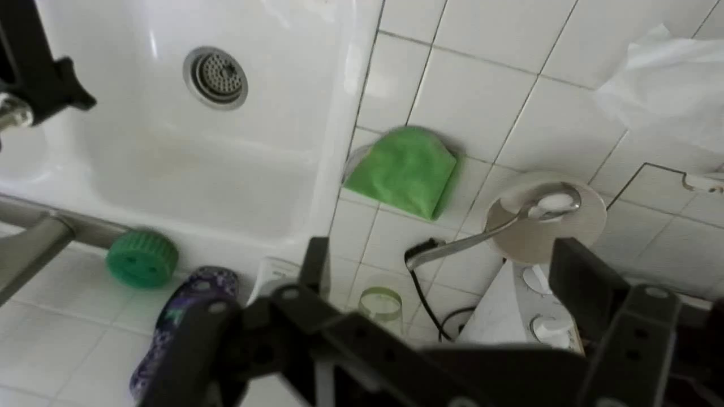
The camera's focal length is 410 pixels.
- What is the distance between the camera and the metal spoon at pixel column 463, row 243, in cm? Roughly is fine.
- approximately 47 centimetres
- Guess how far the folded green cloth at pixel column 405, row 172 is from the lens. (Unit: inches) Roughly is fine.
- approximately 19 inches
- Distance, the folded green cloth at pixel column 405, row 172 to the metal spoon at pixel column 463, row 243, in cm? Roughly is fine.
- approximately 11 centimetres
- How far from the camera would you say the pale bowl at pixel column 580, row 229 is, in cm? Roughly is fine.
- approximately 46 centimetres
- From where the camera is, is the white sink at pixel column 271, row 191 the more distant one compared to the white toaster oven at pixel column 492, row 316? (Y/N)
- Y
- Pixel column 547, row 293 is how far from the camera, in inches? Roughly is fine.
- approximately 19 inches
